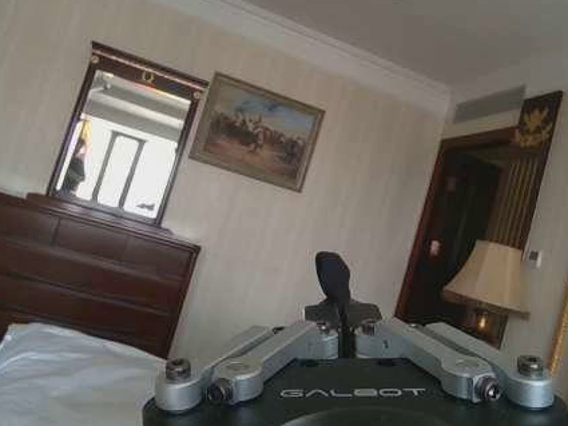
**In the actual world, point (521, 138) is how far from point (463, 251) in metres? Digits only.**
1.06

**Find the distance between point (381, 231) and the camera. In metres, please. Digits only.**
3.83

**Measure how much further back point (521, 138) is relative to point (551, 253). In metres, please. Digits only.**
0.42

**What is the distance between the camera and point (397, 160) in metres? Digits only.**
3.86

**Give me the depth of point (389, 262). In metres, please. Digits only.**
3.85

